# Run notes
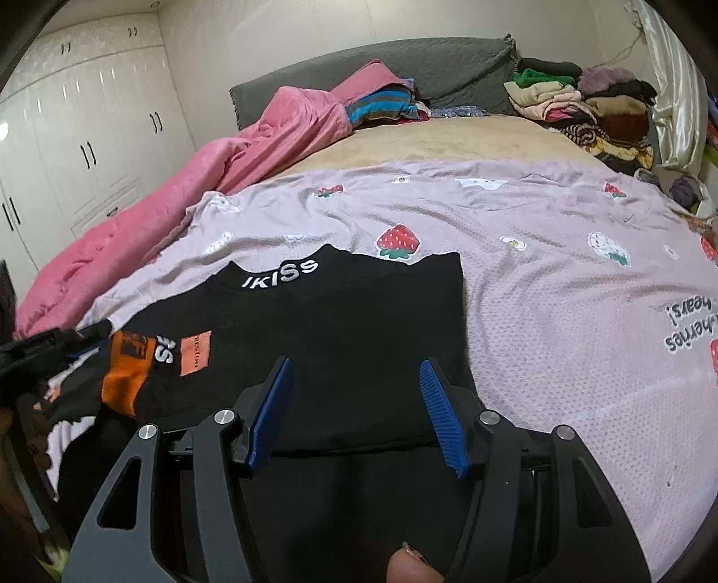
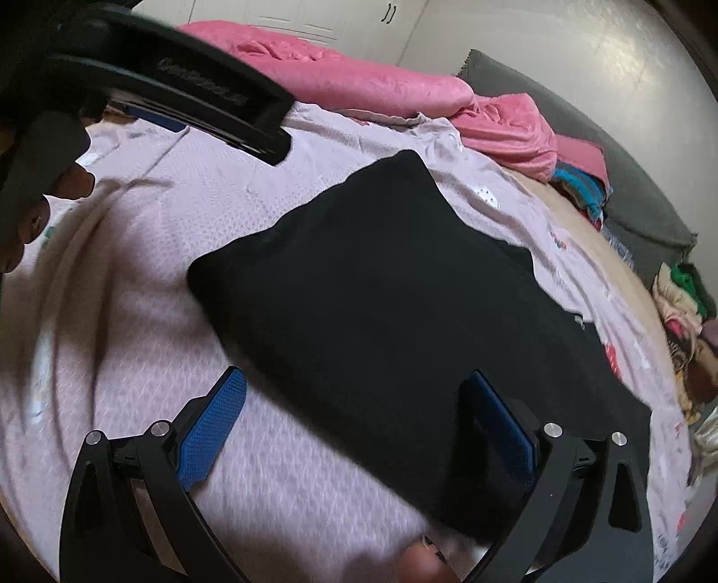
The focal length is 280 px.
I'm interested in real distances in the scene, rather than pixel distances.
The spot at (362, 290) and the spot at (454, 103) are seventy-five centimetres apart.
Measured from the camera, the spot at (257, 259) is thirteen centimetres away.
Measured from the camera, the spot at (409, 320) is fourteen centimetres away.
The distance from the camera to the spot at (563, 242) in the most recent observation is forty-four centimetres.
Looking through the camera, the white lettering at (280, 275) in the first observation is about twenty-nine centimetres away.
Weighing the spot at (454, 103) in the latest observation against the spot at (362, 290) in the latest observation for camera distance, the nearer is the spot at (362, 290) in the latest observation.
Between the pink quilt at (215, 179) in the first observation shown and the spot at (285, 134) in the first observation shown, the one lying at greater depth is the spot at (285, 134) in the first observation shown.
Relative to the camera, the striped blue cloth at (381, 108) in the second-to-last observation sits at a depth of one hundred twenty-six centimetres.
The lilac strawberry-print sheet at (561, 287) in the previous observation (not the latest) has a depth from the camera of twenty-one centimetres.
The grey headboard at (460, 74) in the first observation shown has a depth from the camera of one hundred twenty-seven centimetres.
